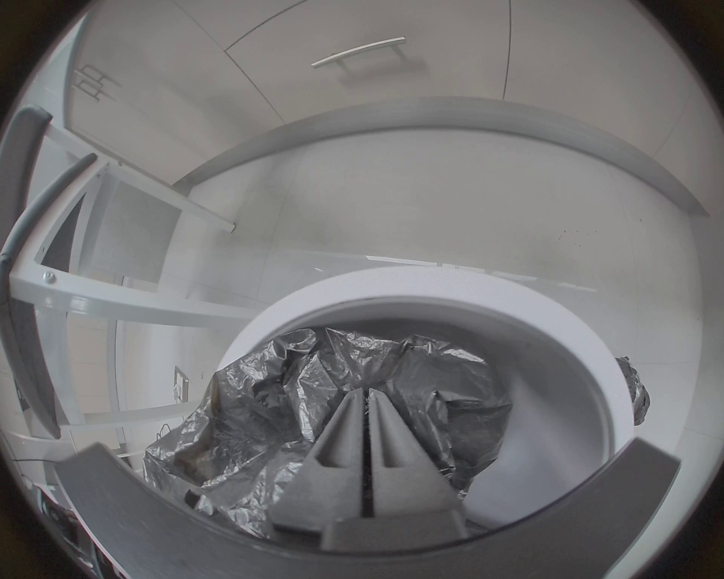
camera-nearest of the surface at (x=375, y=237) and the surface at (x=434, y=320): The surface at (x=434, y=320).
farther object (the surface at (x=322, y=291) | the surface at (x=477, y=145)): The surface at (x=477, y=145).
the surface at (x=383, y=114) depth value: 34 centimetres.
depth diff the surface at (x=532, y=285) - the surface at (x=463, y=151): -8 centimetres.
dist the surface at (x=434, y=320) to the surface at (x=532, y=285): 30 centimetres.
